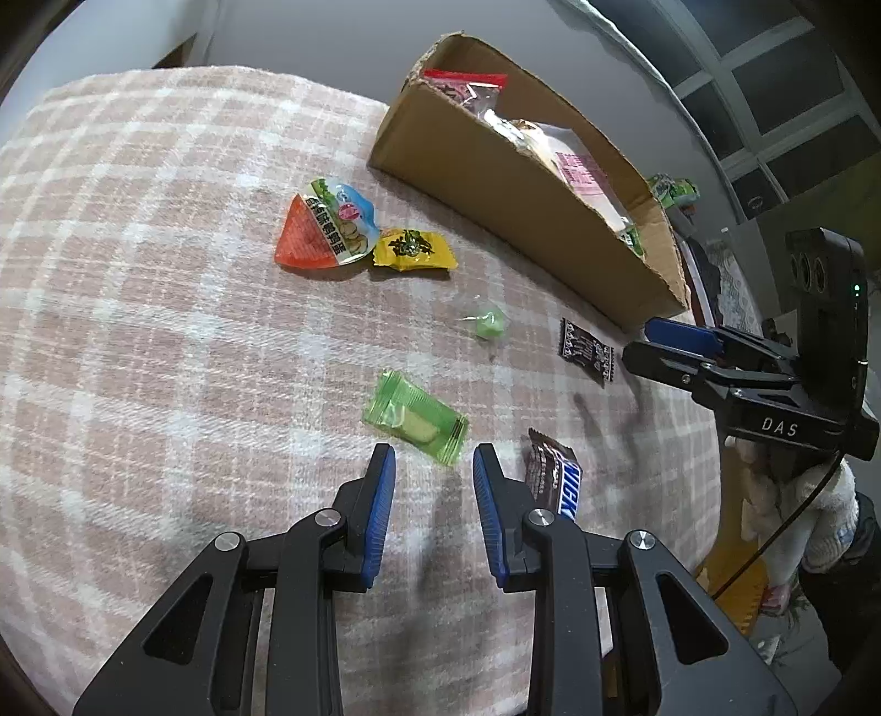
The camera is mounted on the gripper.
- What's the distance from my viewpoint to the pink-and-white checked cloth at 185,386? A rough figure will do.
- roughly 10 cm
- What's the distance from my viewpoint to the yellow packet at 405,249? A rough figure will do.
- roughly 15 cm
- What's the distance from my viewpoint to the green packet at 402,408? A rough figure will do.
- roughly 14 cm
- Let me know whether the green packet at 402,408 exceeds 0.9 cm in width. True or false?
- true
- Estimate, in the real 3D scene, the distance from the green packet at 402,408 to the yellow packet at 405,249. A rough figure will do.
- roughly 7 cm
